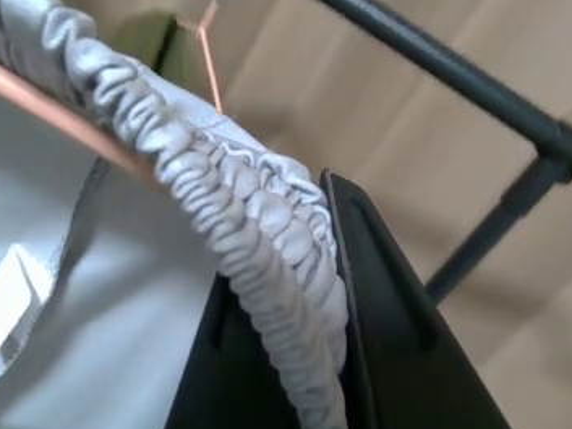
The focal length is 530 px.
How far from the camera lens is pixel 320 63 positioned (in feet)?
2.091

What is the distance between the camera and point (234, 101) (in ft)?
2.237

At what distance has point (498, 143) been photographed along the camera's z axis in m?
0.643

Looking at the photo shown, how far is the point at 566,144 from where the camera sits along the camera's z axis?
1.087 feet

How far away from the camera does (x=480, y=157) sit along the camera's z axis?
656 mm

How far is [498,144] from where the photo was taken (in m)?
0.644

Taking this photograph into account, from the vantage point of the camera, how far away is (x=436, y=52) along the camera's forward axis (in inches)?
13.24

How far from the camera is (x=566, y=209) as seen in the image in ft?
2.215

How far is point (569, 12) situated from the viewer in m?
0.548
